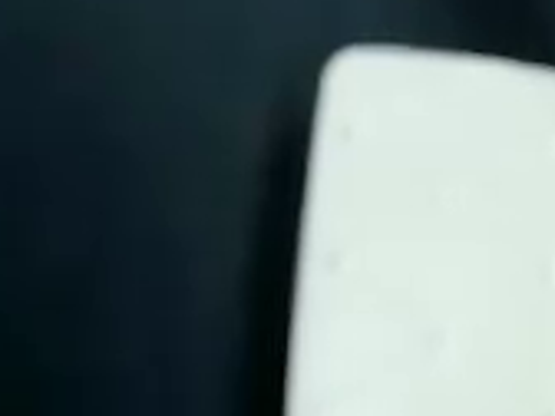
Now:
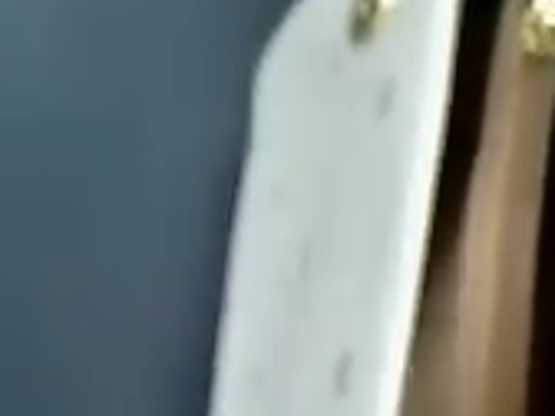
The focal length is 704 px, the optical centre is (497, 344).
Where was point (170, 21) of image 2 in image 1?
[298, 60]
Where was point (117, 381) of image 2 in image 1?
[285, 329]
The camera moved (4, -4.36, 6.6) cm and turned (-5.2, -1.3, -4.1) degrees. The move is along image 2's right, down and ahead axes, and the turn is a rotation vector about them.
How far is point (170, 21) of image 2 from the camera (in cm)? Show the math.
Same point in image 1: (298, 60)
Lens distortion: too large to triangulate
Depth by eye ≈ 19.8 cm
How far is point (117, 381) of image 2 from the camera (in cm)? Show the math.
Same point in image 1: (285, 329)
Lens distortion: too large to triangulate
Depth by eye ≈ 18.2 cm
